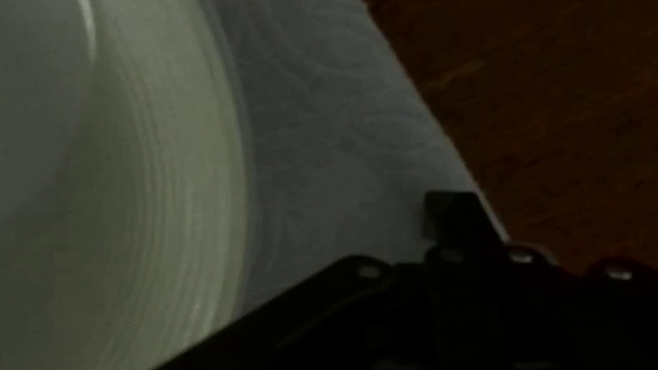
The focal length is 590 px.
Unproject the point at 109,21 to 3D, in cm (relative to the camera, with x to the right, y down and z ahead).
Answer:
(-5.1, -3.9, 13.9)

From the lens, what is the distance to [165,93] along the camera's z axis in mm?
143

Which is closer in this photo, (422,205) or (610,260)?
(610,260)

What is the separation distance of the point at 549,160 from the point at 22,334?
0.515 feet

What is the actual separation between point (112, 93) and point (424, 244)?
0.10 m

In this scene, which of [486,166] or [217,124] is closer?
[217,124]

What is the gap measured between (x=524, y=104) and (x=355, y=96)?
0.05 m

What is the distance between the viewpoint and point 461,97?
0.552 feet

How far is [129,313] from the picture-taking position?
0.16m

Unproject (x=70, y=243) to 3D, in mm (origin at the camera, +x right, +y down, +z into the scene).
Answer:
(-67, 15, 156)

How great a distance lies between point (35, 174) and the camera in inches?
5.89

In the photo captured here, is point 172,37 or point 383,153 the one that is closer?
point 172,37

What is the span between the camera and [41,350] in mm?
161

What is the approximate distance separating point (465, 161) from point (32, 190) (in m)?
0.12

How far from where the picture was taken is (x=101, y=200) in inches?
6.02

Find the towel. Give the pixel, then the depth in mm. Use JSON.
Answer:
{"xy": [337, 80], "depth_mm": 158}

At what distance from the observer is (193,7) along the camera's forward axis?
13.8 cm

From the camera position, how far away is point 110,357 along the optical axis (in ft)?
0.52
